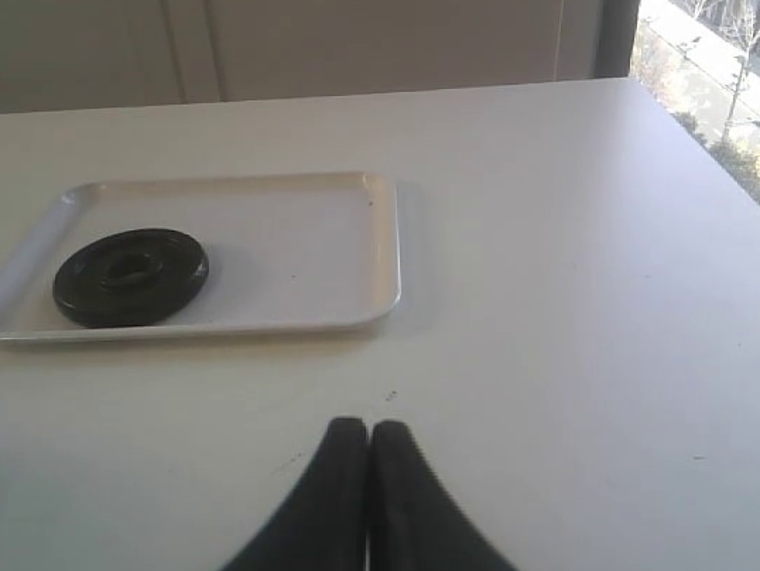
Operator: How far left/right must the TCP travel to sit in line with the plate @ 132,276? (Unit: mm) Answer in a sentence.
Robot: Compared with the fingertips, the plate @ 132,276 sits off to the side by 140 mm to the left.
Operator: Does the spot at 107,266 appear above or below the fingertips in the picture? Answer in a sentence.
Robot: The spot at 107,266 appears above the fingertips in the picture.
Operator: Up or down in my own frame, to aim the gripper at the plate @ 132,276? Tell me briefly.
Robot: Go down.
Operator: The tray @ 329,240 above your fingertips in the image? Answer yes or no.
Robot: Yes.
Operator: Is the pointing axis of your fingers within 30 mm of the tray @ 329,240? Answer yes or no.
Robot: no
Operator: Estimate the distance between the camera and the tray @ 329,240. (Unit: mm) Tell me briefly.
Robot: The tray @ 329,240 is at a depth of 476 mm.
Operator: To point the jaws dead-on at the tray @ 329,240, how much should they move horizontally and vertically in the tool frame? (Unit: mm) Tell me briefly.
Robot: You'd move 22 mm to the left and 69 mm down.
